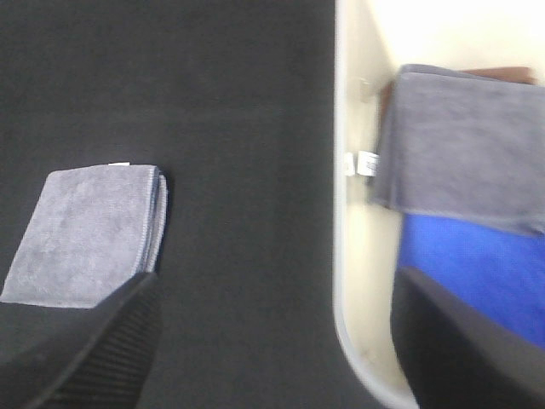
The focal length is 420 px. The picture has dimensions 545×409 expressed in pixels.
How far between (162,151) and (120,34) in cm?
23.1

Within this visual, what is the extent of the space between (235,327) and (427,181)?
24.8 cm

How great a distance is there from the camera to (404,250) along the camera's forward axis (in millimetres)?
418

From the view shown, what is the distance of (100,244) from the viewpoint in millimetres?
487

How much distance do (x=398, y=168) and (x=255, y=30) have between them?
30.4 cm

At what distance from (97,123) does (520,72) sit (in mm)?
530

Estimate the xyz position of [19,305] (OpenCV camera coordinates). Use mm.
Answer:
(-294, 134, 499)

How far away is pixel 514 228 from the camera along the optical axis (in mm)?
405

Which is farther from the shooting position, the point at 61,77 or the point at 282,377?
the point at 61,77

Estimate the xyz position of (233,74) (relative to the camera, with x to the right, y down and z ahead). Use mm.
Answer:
(-53, -158, 586)

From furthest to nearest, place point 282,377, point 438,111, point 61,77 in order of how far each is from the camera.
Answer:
point 61,77 → point 438,111 → point 282,377

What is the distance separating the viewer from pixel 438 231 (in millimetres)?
416

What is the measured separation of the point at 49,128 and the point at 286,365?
452 millimetres

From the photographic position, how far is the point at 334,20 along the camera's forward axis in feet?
1.960

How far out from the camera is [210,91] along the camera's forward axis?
579 millimetres

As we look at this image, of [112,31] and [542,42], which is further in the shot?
[112,31]

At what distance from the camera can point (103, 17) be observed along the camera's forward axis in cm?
67.7

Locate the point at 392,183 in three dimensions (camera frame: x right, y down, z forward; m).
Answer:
(0.126, -0.007, 0.450)

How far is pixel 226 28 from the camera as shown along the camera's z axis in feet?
2.047

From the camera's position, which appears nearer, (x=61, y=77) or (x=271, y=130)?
(x=271, y=130)

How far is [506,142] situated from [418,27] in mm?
148

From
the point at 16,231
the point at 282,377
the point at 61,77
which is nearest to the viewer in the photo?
the point at 282,377

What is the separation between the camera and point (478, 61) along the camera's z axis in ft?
1.583
